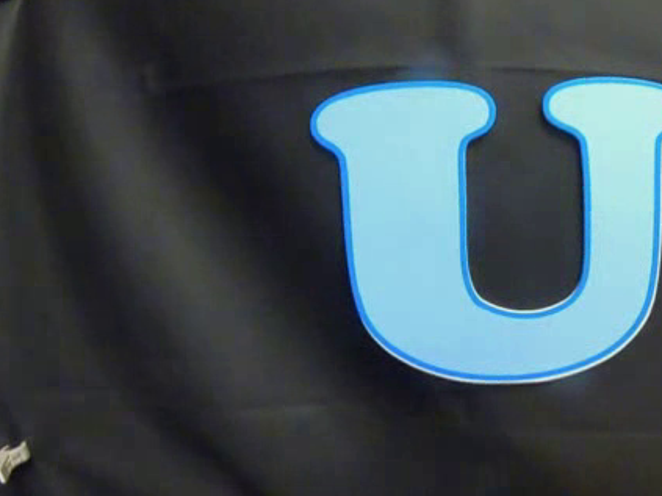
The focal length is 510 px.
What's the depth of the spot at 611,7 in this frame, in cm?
35.4
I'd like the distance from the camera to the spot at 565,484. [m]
0.396
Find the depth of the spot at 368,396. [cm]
46.4
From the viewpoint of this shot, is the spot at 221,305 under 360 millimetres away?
No.
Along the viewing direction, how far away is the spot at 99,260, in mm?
513
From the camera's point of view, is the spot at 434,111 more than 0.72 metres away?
No.
